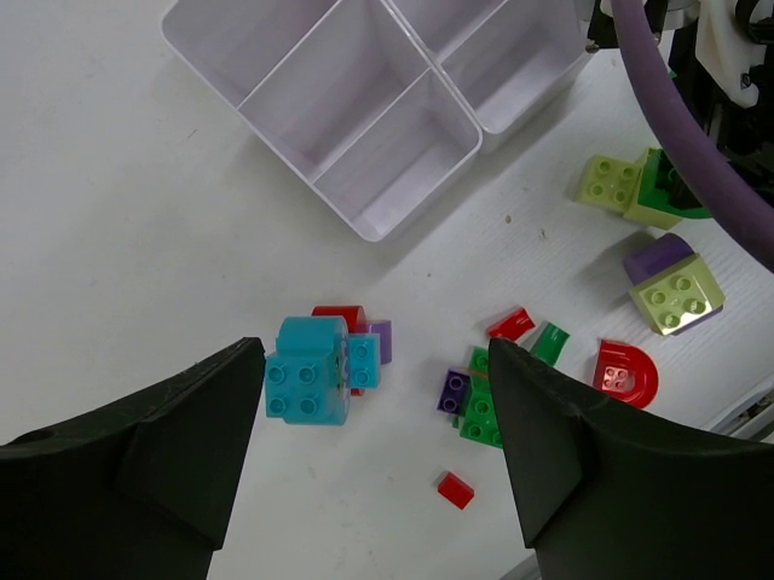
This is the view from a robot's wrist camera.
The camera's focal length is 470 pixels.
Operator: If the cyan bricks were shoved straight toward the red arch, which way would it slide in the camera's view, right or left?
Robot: right
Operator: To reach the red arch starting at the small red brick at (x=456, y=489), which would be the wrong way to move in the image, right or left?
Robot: left
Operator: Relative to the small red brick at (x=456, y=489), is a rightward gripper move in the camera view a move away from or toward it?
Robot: toward
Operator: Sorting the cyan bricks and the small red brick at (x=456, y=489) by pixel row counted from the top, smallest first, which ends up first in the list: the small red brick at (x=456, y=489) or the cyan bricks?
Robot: the cyan bricks
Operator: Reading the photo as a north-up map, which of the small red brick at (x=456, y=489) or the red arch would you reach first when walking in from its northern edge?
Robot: the red arch
